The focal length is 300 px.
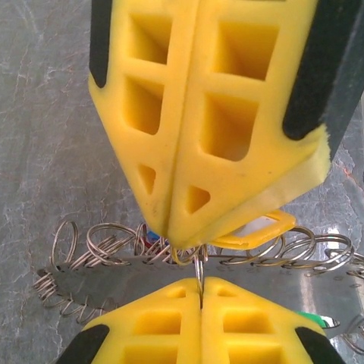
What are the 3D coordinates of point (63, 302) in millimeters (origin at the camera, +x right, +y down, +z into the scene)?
(-82, 83, 208)

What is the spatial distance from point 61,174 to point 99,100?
218 mm

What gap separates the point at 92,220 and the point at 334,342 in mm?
195

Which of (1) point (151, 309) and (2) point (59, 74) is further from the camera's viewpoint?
(2) point (59, 74)

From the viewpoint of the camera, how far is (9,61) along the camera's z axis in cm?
34.8

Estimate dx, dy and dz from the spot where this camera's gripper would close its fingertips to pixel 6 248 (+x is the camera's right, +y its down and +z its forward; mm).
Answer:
(-141, 16, 141)

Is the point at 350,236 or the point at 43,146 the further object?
the point at 43,146

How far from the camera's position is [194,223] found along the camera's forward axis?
0.060 metres

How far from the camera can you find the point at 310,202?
24.1cm

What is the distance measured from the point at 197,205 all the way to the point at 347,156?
0.250 m

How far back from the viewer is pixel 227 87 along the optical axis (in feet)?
0.163

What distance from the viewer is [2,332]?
0.205 meters

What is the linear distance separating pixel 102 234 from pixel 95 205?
0.087ft

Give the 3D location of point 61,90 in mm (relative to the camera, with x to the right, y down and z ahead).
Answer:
(-127, -97, 321)

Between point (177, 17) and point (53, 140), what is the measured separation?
0.264 m

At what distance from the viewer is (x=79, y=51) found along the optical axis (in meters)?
0.352

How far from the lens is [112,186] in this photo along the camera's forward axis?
25.8 cm

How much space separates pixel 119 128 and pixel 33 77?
12.73 inches

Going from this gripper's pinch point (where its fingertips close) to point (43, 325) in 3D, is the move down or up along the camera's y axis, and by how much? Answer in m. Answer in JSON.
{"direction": "down", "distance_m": 0.062}

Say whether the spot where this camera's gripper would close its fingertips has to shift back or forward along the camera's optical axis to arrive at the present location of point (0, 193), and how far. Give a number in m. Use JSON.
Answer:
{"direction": "forward", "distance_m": 0.166}

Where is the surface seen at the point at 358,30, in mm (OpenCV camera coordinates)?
(24, -20, 39)

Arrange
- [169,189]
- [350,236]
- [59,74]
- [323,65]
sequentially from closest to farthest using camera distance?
1. [323,65]
2. [169,189]
3. [350,236]
4. [59,74]

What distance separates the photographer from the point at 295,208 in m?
0.239

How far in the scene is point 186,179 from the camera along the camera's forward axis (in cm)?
5.8

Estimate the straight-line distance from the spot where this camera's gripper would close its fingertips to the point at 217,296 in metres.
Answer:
0.016

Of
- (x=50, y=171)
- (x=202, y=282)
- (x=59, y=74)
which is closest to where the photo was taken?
(x=202, y=282)

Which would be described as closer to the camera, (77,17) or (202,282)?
(202,282)
